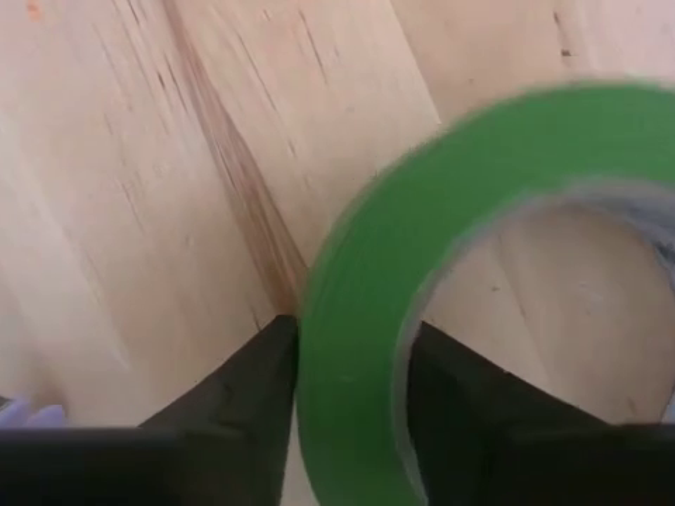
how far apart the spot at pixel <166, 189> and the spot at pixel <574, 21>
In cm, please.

Approx. 11.0 cm

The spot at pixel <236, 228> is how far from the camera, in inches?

Approx. 4.4 in

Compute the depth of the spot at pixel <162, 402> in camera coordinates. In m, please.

Approx. 0.112 m

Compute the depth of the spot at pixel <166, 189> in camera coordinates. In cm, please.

Approx. 10.9 cm

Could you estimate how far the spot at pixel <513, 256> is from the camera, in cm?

Approx. 12.2 cm

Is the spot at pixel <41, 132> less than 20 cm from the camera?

Yes

